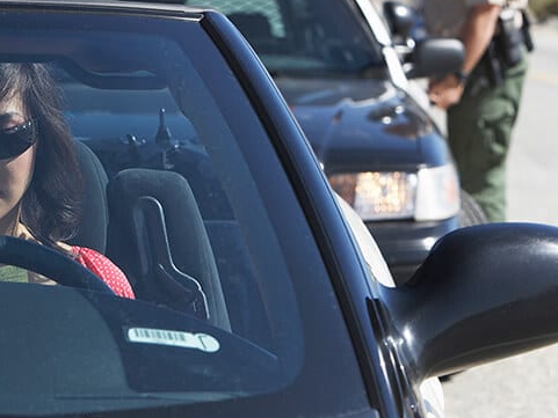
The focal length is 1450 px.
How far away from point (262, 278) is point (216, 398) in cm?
25

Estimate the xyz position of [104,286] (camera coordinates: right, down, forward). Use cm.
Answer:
(-25, 11, 209)

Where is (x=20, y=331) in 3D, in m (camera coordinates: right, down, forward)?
(-0.35, 0.17, 1.96)

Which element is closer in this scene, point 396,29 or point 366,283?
point 366,283

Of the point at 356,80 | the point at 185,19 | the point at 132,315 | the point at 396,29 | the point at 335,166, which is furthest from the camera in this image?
the point at 396,29

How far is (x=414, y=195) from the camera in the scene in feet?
15.4

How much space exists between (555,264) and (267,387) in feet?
1.60

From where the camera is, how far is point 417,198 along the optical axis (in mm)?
4682

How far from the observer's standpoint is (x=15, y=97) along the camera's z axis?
2264 millimetres

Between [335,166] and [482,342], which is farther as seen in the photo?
[335,166]

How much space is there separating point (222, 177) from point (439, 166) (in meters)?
2.61

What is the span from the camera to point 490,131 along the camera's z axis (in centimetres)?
691

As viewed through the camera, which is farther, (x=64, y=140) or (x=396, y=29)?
(x=396, y=29)

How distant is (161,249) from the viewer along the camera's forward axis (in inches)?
86.3

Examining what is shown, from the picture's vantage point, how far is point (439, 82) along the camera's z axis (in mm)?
6625

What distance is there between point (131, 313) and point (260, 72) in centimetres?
51

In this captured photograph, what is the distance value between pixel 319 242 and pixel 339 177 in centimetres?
263

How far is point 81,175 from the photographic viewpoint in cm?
224

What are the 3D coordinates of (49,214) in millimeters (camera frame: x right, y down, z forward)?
(-355, 9, 2225)

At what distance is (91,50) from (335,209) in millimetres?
497

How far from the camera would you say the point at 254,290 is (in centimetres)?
207

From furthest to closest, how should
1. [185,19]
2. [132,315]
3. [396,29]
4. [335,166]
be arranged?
1. [396,29]
2. [335,166]
3. [185,19]
4. [132,315]

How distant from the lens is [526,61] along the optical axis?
711 centimetres
